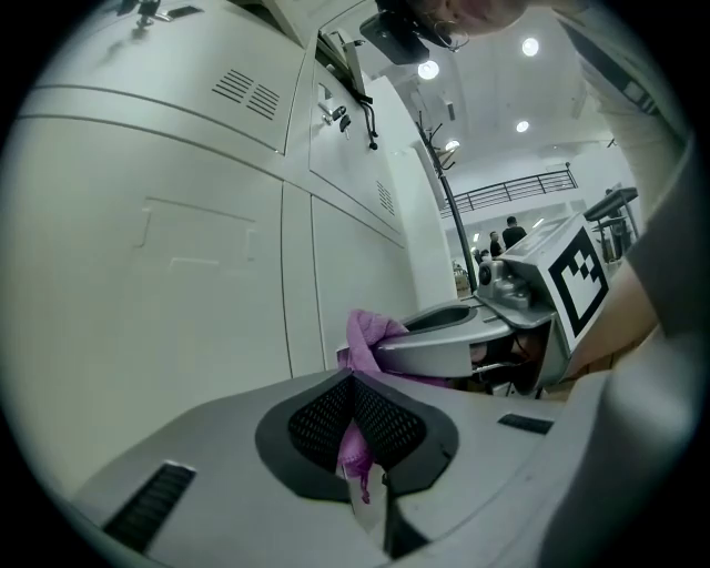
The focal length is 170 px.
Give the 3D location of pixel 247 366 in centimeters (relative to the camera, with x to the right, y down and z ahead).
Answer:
(-6.1, 4.6, 7.9)

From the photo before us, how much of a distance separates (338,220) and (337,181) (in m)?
0.06

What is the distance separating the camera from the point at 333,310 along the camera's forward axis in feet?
0.48

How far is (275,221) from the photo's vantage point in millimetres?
110

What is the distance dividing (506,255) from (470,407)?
134 mm

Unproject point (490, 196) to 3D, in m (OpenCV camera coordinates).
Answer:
(4.513, -2.933, 4.327)

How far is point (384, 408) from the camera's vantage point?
6.8cm

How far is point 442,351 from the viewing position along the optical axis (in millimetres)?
98

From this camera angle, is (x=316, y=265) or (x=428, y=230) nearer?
(x=316, y=265)

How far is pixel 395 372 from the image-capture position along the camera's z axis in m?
0.12

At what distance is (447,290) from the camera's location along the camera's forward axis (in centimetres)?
34.6

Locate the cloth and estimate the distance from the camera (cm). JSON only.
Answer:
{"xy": [372, 332], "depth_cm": 12.5}

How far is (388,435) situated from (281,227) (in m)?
0.14

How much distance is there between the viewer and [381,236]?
261 mm

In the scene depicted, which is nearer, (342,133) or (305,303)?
(305,303)

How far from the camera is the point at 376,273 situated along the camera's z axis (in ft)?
0.74

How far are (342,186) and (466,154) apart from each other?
6301 millimetres

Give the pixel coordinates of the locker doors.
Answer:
[168,256]

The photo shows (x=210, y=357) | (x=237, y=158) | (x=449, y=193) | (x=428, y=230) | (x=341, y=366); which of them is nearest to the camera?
(x=210, y=357)
